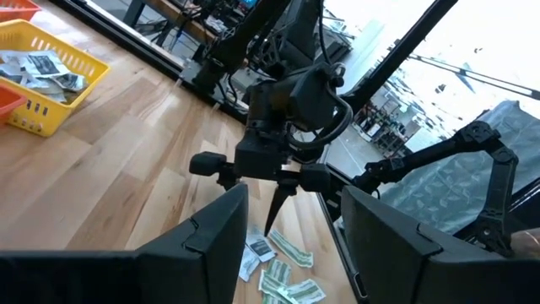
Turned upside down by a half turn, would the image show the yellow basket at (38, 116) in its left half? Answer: no
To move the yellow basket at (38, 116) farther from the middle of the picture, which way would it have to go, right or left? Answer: left
